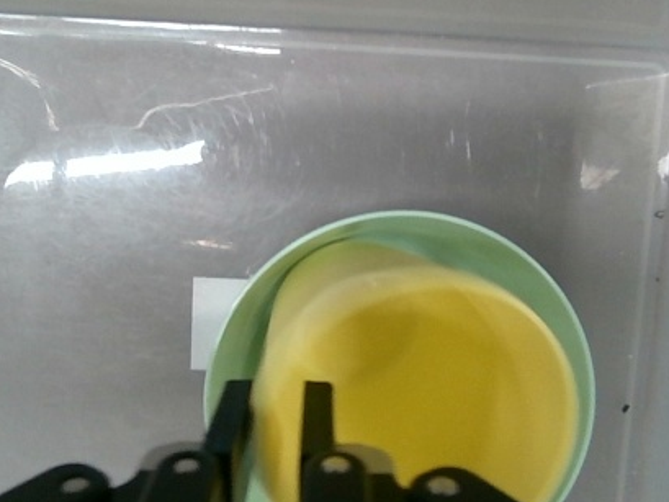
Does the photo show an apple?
Nope
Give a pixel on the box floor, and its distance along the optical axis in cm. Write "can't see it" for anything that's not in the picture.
(33,216), 23.2 centimeters
